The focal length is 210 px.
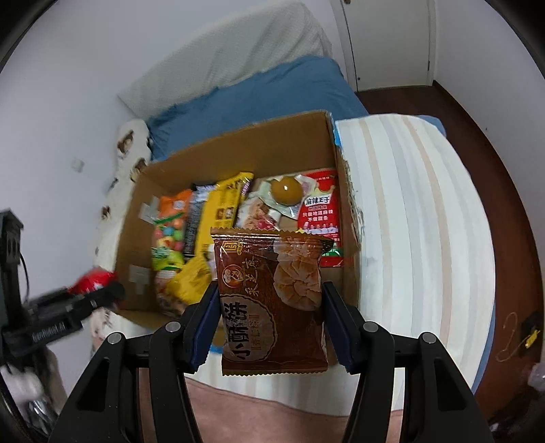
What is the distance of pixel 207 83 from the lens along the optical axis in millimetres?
1124

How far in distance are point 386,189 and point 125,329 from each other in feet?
1.672

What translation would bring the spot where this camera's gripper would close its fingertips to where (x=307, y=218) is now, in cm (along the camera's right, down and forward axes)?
(4.5, -5.2, 13.2)

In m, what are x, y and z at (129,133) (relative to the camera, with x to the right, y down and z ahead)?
(-0.921, -0.639, 1.044)

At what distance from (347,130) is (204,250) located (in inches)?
11.00

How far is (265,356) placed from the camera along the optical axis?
0.093m

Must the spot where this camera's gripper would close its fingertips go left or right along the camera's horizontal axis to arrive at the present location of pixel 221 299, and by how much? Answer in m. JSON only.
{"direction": "left", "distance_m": 0.025}

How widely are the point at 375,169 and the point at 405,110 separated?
1361 millimetres

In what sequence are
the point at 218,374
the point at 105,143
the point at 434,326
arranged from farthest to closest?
the point at 105,143 → the point at 218,374 → the point at 434,326

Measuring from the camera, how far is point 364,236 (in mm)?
235

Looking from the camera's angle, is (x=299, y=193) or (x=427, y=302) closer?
(x=427, y=302)

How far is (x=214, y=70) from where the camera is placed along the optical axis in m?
1.046

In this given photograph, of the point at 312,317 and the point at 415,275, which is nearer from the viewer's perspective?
the point at 312,317

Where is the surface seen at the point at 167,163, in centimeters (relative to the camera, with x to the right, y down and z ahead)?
(-16.0, -10.4, 28.7)

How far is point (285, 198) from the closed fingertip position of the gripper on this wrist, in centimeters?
15.4

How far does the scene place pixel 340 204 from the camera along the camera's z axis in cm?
24.9

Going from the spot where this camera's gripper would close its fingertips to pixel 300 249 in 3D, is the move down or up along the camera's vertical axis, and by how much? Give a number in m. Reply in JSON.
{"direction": "up", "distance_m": 0.028}

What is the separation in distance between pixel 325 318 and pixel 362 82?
5.619 ft

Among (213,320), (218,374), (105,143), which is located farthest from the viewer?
(105,143)

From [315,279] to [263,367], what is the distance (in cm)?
5.4

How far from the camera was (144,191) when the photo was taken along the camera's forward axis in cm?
31.5

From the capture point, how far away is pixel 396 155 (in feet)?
0.802

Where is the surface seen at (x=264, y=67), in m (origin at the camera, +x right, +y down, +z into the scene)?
(-0.042, -1.052, 1.066)

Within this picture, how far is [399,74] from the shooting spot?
1022 millimetres

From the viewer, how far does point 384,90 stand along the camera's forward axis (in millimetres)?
1176

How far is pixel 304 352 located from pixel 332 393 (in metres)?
0.174
